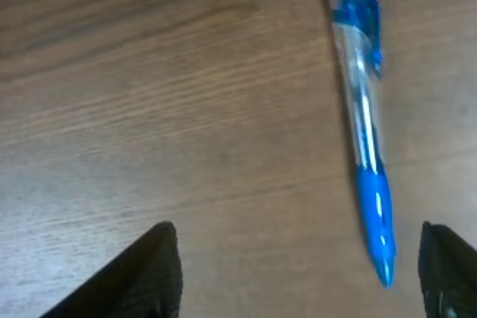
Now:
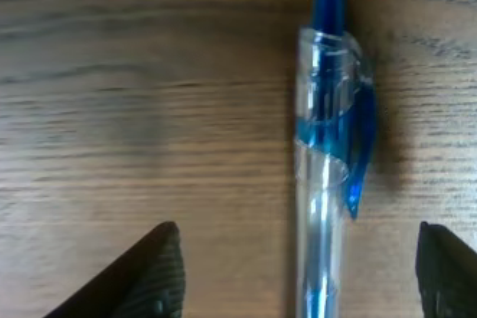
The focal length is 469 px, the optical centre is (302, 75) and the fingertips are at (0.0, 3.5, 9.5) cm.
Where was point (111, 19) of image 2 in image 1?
out of view
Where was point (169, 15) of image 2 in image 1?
out of view
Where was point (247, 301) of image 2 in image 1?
[322, 164]
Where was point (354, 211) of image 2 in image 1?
[378, 72]
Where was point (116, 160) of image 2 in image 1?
[226, 73]
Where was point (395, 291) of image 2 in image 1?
[421, 133]
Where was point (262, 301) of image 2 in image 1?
[332, 162]
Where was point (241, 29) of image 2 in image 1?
out of view
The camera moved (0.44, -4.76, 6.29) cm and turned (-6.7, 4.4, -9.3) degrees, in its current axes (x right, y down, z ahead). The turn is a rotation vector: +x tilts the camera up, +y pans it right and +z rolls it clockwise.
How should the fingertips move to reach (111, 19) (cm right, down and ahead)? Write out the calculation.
Same point in image 1: out of view, so can't triangulate
Depth by eye ≈ 9.8 cm
Right of the camera = (x − centre x) × depth / focal length = (111 − 302) × 9.8 / 469 = -4.0 cm
Down from the camera = (y − centre y) × depth / focal length = (19 − 75) × 9.8 / 469 = -1.2 cm
Offset = (right, down, depth) − fingertips = (-4.0, -1.2, 9.8) − (0.0, 3.5, 9.5) = (-4.0, -4.7, 0.3) cm
Would the fingertips close on that exact spot? no
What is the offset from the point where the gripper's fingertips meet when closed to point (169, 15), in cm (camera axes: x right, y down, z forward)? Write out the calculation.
Same point in image 1: out of view, so can't triangulate
Depth by eye ≈ 9.7 cm
Right of the camera = (x − centre x) × depth / focal length = (169 − 302) × 9.7 / 469 = -2.8 cm
Down from the camera = (y − centre y) × depth / focal length = (15 − 75) × 9.7 / 469 = -1.2 cm
Offset = (right, down, depth) − fingertips = (-2.8, -1.2, 9.7) − (0.0, 3.5, 9.5) = (-2.8, -4.7, 0.2) cm
Would the fingertips close on that exact spot? no
